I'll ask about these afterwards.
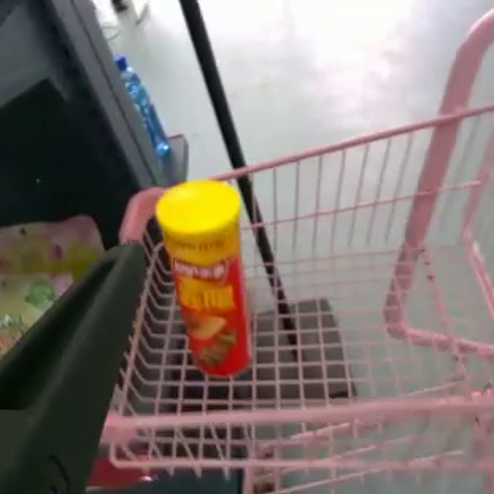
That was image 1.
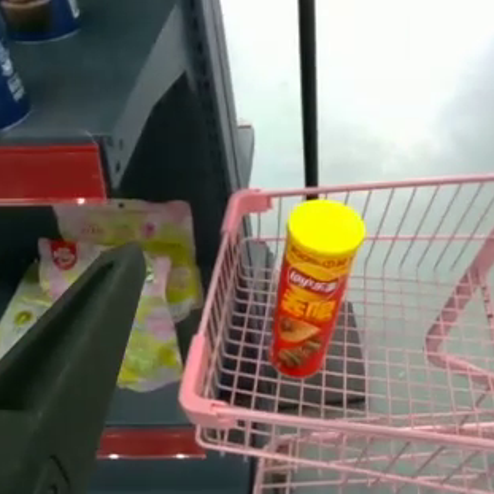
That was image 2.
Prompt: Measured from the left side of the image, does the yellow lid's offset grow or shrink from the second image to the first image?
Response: Shrink.

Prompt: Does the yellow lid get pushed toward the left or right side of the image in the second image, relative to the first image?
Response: Right.

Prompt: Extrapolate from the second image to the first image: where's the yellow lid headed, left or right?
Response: Left.

